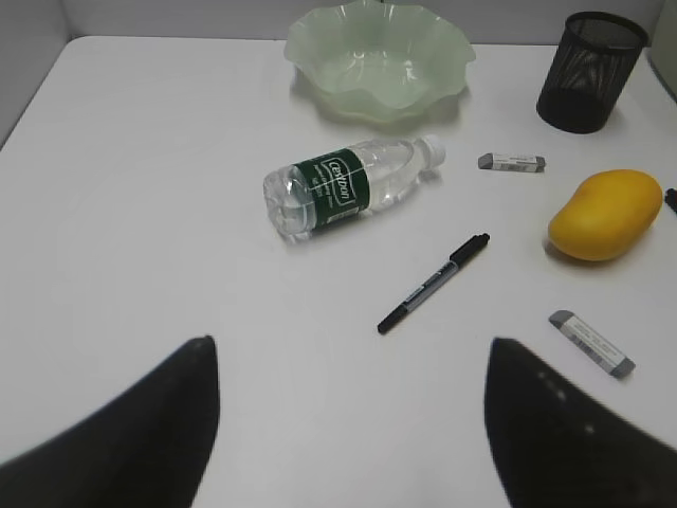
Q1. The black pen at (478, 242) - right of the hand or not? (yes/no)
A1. yes

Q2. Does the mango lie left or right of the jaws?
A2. For the mango, it's right.

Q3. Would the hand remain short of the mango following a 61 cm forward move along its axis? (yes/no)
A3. no

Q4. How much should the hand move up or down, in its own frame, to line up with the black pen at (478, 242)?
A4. Move 9.7 cm down.

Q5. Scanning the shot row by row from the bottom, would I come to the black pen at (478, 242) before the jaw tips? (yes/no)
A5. No.

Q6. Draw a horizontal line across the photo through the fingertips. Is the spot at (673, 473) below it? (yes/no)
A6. Yes.

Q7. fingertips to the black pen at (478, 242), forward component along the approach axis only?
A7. Estimated 32.2 cm.

